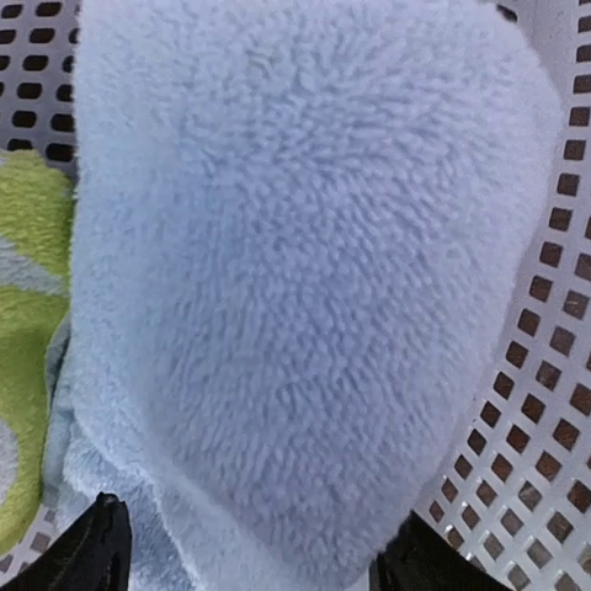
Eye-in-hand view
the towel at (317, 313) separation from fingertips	6 centimetres
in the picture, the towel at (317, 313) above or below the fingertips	above
